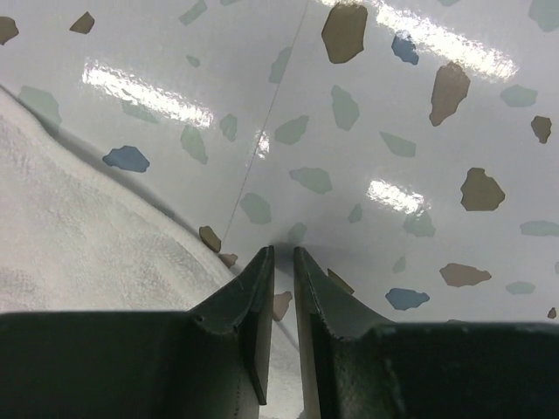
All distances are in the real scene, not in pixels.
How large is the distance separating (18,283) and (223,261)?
11.3 cm

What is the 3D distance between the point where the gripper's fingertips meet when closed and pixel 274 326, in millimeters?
42

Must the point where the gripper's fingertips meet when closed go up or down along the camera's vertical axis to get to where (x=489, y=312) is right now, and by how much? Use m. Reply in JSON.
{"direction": "down", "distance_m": 0.026}

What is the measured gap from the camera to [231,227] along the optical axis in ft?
0.49

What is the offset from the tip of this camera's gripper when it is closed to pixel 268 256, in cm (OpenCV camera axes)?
(-0.6, -0.2, -1.7)

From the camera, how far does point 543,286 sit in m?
0.14

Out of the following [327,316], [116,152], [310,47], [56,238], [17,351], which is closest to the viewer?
[17,351]

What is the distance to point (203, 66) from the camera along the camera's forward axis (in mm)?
121

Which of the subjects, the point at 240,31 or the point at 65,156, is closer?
the point at 240,31

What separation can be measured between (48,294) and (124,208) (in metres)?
0.07

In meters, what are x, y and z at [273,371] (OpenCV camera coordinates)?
(-0.007, 0.083, 0.180)

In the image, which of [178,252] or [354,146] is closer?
[354,146]

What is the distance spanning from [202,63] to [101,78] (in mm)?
40

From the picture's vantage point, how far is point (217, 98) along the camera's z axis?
0.412ft

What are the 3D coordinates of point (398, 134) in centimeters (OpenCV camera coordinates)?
(4.1, -2.9, 12.4)

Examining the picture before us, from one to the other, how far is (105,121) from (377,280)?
13.1cm

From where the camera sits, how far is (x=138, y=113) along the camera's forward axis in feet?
0.43

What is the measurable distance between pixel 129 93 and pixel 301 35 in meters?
0.07

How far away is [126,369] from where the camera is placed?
3.1 centimetres

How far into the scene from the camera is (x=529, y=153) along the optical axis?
0.400ft

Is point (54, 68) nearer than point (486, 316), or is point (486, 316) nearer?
point (54, 68)

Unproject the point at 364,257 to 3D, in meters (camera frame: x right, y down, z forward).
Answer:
(0.034, 0.019, 0.148)

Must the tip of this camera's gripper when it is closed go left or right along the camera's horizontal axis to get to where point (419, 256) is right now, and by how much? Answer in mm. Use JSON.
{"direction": "right", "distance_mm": 58}

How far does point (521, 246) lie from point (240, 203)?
116mm

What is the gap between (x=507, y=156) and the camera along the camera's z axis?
0.405 feet

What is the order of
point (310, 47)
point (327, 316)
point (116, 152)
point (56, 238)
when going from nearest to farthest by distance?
point (327, 316) < point (310, 47) < point (116, 152) < point (56, 238)

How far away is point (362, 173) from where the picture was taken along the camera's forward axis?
0.13 metres
